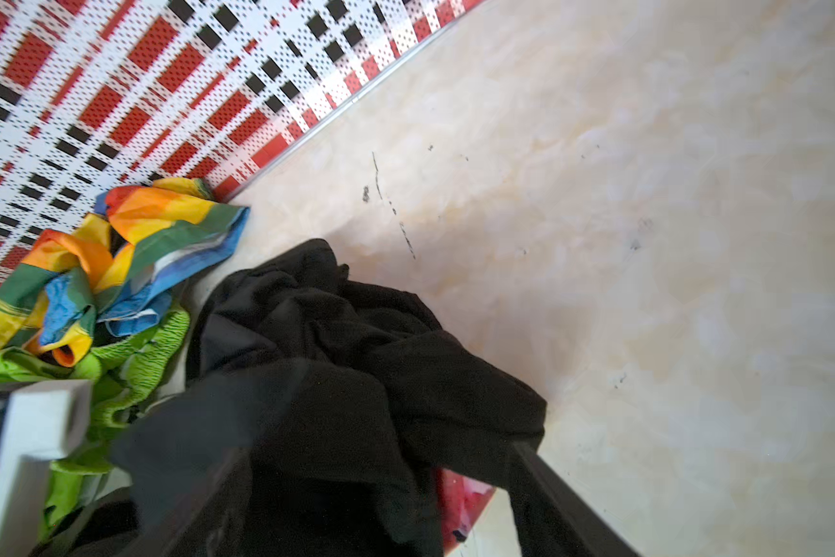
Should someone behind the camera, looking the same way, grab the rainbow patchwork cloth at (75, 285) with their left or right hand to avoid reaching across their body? left
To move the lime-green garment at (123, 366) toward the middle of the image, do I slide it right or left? right
